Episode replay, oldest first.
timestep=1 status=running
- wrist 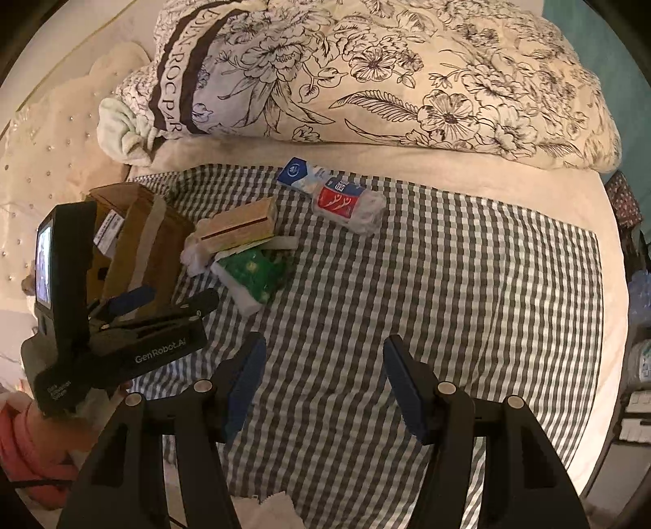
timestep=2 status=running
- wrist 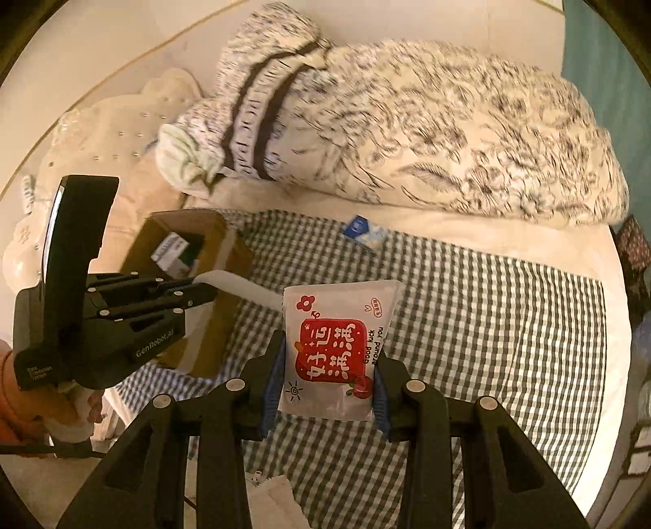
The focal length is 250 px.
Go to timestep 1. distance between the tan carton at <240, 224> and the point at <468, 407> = 33.0 cm
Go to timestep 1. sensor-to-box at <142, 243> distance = 29.2 cm
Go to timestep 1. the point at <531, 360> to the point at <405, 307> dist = 19.6 cm
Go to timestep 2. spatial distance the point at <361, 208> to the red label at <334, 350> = 43.6 cm
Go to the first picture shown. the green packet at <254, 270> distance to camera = 31.7 cm
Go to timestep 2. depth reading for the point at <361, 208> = 50.4 cm
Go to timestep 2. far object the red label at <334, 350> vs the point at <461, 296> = the point at <461, 296>
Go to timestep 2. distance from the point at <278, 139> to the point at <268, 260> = 24.6 cm
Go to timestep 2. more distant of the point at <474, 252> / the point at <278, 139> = the point at <278, 139>
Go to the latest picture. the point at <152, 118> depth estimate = 73.5 cm
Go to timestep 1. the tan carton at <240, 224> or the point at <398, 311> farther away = the tan carton at <240, 224>
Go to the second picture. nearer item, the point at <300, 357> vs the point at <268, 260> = the point at <300, 357>
